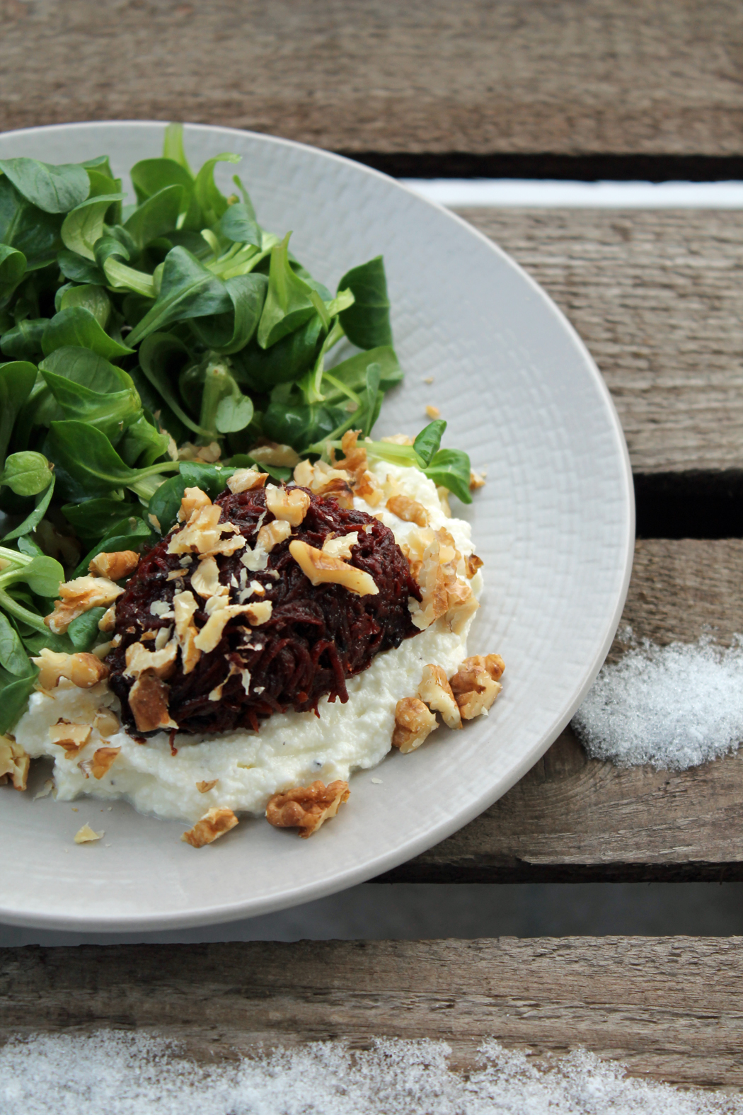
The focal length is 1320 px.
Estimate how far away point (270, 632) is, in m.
0.356
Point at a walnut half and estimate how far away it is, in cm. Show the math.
Pixel: (306, 806)
Endpoints: (267, 820), (350, 792)
Size in pixels = √((350 − 267)² + (820 − 792)²) = 88 px
Real size ≈ 2.4 cm
Depth = focal length × real size / size in pixels = 1320 × 2.4 / 88 = 36.0 cm
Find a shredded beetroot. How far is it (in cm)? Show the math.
Pixel: (292, 629)
Endpoints: (112, 680), (407, 571)
Size in pixels = √((407 − 112)² + (680 − 571)²) = 314 px
Real size ≈ 8.7 cm
Depth = focal length × real size / size in pixels = 1320 × 8.7 / 314 = 36.6 cm
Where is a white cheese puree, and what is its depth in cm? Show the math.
Pixel: (275, 737)
Endpoints: (65, 801), (479, 593)
Size in pixels = √((479 − 65)² + (801 − 593)²) = 463 px
Real size ≈ 12.8 cm
Depth = focal length × real size / size in pixels = 1320 × 12.8 / 463 = 36.5 cm
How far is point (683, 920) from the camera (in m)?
0.475
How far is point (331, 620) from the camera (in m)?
0.364
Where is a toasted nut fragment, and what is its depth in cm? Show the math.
Pixel: (331, 570)
Endpoints: (289, 550), (378, 591)
Size in pixels = √((378 − 289)² + (591 − 550)²) = 98 px
Real size ≈ 2.7 cm
Depth = focal length × real size / size in pixels = 1320 × 2.7 / 98 = 36.4 cm
